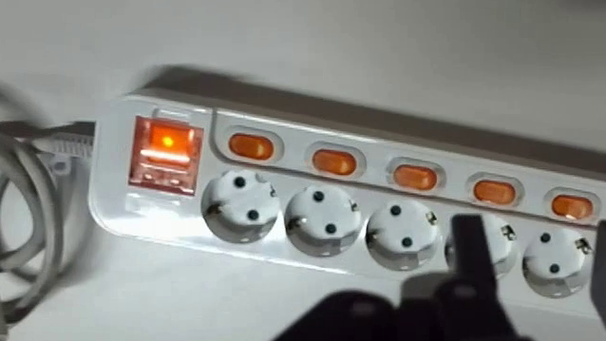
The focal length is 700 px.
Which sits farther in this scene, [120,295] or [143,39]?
[120,295]

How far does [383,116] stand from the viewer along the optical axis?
1.260 ft

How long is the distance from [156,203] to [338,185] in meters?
0.091

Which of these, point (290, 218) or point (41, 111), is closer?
point (290, 218)

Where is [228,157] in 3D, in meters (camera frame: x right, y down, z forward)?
(-0.036, -0.007, 0.361)

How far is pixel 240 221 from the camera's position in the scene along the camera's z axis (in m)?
0.383

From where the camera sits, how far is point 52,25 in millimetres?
392

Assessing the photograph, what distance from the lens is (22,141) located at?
0.399 m

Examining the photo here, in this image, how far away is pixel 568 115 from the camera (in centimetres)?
37.3

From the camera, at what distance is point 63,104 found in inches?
15.75

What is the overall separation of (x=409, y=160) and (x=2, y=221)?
22.9 centimetres

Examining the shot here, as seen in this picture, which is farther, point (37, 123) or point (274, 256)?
point (37, 123)

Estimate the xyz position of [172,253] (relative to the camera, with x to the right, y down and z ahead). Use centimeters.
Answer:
(-7.2, 4.7, 41.3)

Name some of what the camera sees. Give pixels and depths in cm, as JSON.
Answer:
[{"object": "small switch", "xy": [415, 177], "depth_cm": 35.4}]

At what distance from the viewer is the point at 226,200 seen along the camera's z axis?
38.0cm

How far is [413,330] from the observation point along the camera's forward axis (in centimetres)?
12.2

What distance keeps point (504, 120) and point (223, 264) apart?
180 mm
